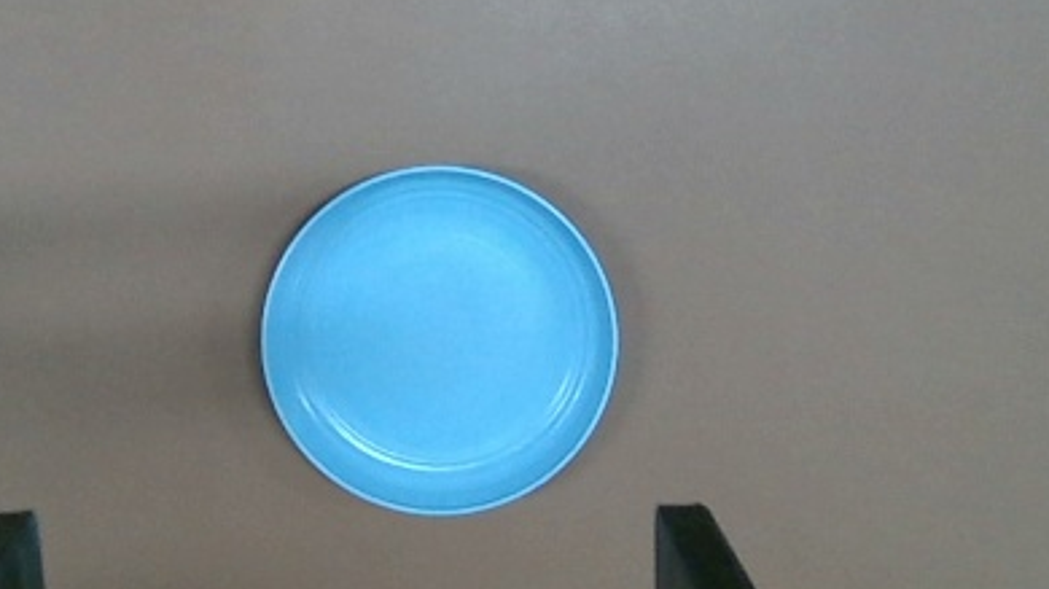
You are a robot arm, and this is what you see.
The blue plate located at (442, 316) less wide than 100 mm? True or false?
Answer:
false
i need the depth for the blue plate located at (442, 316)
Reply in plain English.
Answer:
The estimated depth of the blue plate located at (442, 316) from the camera is 59.1 cm.
